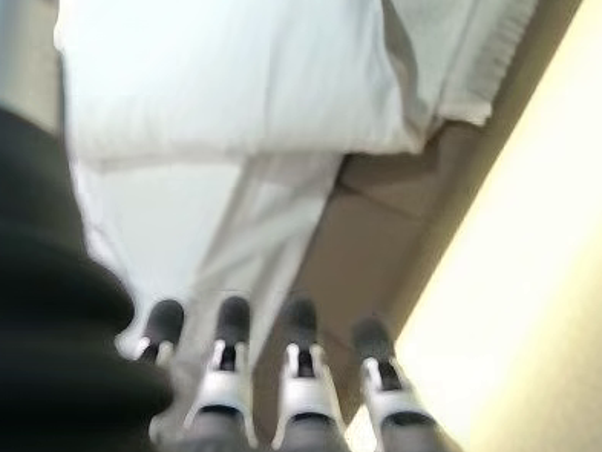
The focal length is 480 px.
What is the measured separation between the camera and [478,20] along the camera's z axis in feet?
1.940

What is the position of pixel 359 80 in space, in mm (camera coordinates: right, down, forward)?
(62, -163, 557)

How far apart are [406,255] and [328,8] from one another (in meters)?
0.314

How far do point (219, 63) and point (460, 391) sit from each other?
58.1 cm

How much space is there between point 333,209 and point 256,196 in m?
0.122

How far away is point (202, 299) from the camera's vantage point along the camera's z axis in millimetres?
699

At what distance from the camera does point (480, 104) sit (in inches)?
23.84

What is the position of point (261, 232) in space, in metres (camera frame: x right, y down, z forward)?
(-0.061, 0.009, 0.705)

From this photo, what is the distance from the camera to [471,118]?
61.1 centimetres

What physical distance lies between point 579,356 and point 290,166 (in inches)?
17.27

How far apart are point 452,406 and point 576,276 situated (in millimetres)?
248

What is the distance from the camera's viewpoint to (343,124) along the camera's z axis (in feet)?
1.878

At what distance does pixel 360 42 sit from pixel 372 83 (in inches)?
1.84

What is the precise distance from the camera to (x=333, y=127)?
576mm

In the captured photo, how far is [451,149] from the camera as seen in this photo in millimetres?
633

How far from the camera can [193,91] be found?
26.37 inches

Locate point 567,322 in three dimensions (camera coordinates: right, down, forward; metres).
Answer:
(0.335, 0.125, 0.672)

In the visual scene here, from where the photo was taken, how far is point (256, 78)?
23.52 inches
